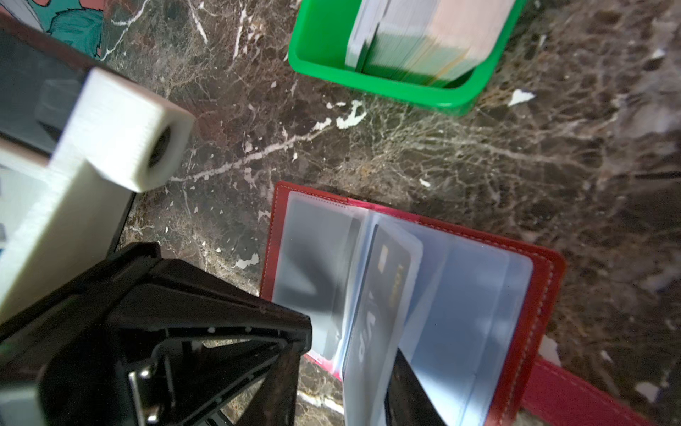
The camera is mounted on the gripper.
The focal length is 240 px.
| depth reading for the point at (479, 210) | 4.4 inches. |
| the point at (521, 229) z distance from camera | 4.0 inches. |
| camera-to-point at (146, 408) distance | 3.7 inches. |
